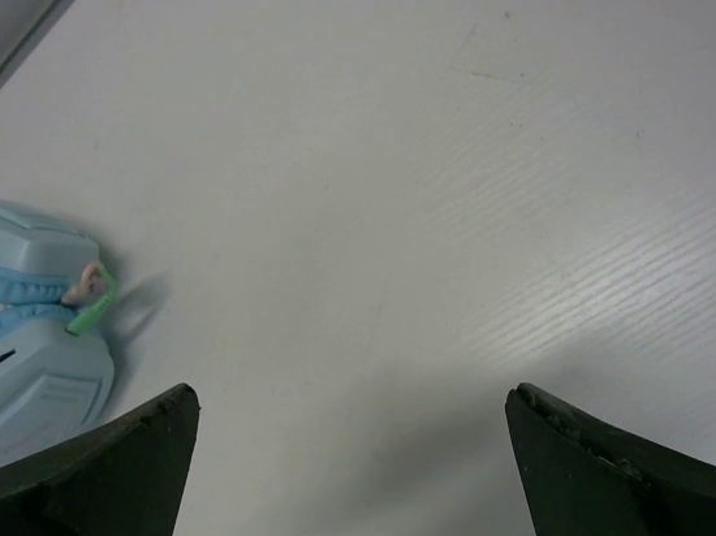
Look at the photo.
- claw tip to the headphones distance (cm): 21.4
